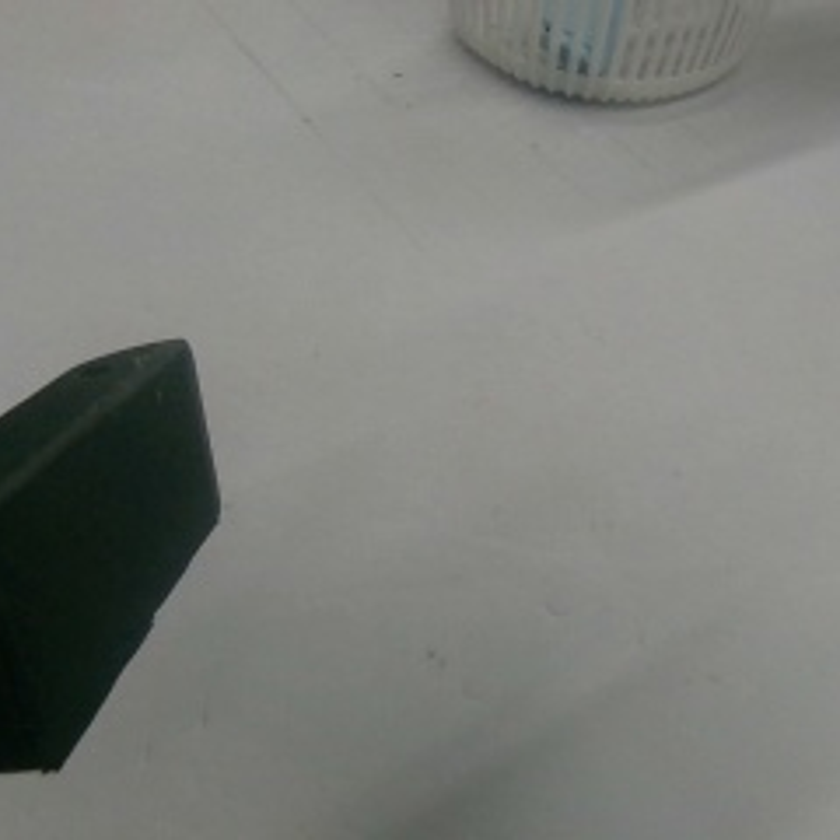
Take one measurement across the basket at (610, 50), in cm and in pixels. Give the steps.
True span ~ 10.2 cm
Edges: (474, 50), (743, 50)
Span in the image = 743 - 474 = 269 px
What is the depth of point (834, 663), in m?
0.16
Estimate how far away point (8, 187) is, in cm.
20.7
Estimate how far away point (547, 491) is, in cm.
17.4
